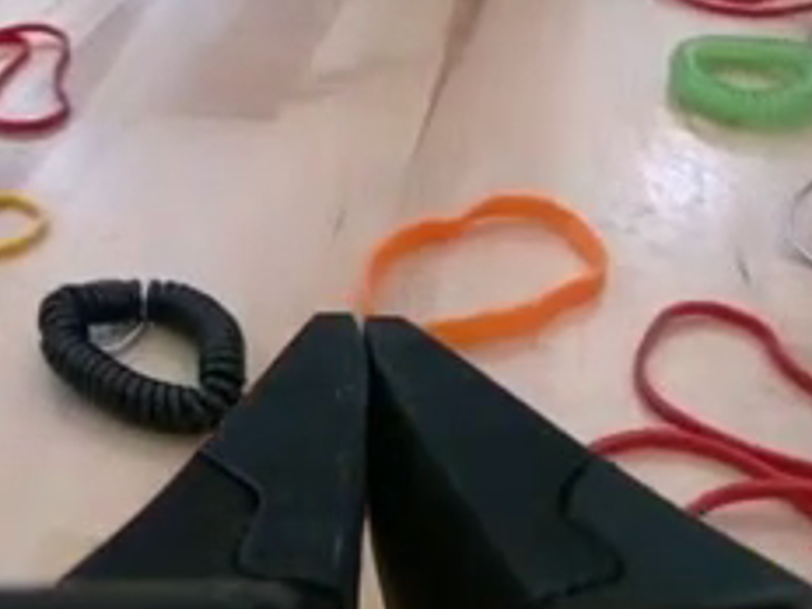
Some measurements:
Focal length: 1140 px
Does the width of the black coil at (162, 407) exceed 4 inches? (yes/no)
Answer:
no
What's nearer the camera in this picture, the black coil at (162, 407) or the green coil at (778, 103)?
Answer:
the black coil
